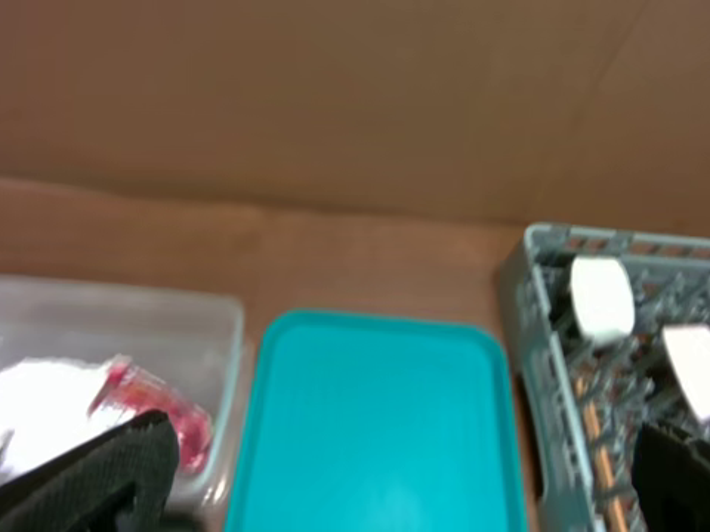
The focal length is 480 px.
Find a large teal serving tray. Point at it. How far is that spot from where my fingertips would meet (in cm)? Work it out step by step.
Where the fingertips would meet: at (402, 437), depth ≈ 9.5 cm
Large teal serving tray: at (380, 442), depth ≈ 53.5 cm
Forward = object depth - fingertip depth = 53.5 - 9.5 = 44.0 cm
Right of the fingertips ≈ -2.8 cm
Down from the fingertips ≈ 16.2 cm
Distance = sqrt(forward^2 + right^2 + down^2) = sqrt(44.0^2 + (-2.8)^2 + 16.2^2) = 47.0 cm
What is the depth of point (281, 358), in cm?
57.0
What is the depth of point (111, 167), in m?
0.630
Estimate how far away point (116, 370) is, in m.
0.454
